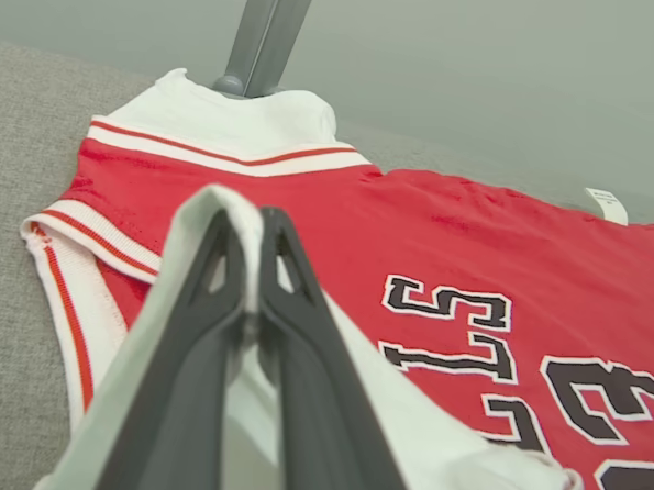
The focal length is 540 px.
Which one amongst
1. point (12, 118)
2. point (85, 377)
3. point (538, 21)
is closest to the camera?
point (85, 377)

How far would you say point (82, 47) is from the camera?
0.586 metres

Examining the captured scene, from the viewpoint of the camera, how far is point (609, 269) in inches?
13.86

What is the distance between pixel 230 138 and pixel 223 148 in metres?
0.015

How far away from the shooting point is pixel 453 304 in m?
0.264

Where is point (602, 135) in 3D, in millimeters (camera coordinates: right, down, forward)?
(396, -162, 838)

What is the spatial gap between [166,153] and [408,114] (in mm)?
548

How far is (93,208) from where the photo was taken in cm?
20.1

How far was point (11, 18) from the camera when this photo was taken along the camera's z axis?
0.544 m

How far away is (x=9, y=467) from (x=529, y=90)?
0.762 meters

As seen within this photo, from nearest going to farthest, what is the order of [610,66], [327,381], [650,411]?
[327,381] → [650,411] → [610,66]

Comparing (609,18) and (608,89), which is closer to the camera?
(609,18)

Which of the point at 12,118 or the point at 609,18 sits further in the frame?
the point at 609,18

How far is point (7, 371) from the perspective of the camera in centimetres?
15.6

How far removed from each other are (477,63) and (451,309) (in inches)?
21.27

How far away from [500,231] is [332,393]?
0.879 ft

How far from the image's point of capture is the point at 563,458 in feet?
0.733

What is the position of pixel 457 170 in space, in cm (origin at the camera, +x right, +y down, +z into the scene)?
(9.1, -5.3, 39.6)

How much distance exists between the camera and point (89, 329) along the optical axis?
0.573ft

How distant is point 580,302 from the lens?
0.312 m

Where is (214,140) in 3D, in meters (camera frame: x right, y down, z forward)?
(-0.060, -0.057, 0.279)

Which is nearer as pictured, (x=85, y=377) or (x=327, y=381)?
(x=327, y=381)

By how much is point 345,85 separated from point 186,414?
673 mm
